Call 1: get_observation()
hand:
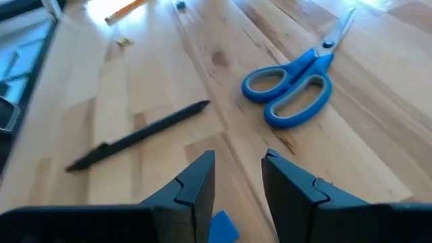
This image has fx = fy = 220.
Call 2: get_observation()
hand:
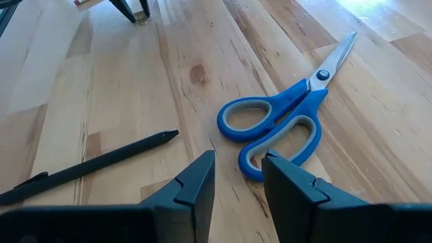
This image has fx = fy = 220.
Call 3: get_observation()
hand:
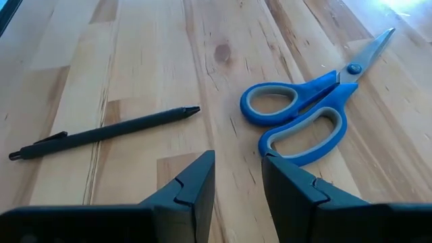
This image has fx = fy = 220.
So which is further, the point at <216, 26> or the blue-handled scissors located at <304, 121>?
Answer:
the point at <216, 26>
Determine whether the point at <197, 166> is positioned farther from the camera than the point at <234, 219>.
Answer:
no
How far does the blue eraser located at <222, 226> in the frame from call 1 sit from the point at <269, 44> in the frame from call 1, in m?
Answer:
0.205 m
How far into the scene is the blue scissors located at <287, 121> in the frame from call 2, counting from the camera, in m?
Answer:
0.170 m
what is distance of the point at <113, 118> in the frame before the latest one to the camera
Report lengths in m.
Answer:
0.200 m
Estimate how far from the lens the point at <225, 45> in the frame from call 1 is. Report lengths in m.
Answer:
0.274 m
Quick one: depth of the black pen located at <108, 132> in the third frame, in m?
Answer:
0.169 m
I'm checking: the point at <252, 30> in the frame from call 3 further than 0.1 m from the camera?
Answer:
yes
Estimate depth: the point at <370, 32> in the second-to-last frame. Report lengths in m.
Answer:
0.236 m
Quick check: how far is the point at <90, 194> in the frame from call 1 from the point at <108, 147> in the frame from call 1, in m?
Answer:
0.042 m
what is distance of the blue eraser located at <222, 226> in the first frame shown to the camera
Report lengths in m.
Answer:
0.143 m
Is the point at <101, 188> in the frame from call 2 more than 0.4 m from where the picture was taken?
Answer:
no
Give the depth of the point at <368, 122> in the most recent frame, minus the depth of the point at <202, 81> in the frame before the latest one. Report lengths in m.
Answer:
-0.050 m
